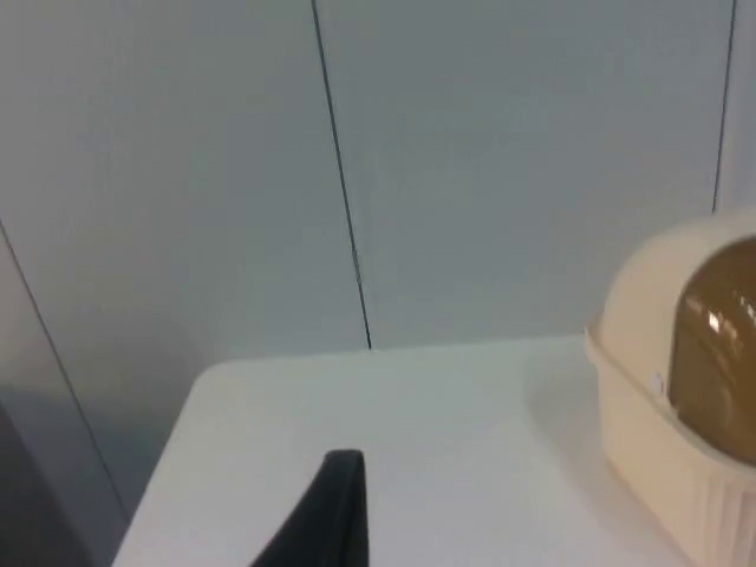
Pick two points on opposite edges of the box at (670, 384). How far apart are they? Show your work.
Actual size ~ 24.6 cm
Edge pixels: (670, 229), (670, 535)
Apparent size = 535 - 229 = 306 px
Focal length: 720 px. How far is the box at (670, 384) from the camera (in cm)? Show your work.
Depth = focal length * actual size / apparent size = 720 * 24.6 / 306 = 57.9 cm
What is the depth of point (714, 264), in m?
0.502
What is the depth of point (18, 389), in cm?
93.5
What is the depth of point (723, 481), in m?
0.490
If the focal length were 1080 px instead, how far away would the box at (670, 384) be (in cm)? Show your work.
Depth = focal length * actual size / apparent size = 1080 * 24.6 / 306 = 86.8 cm
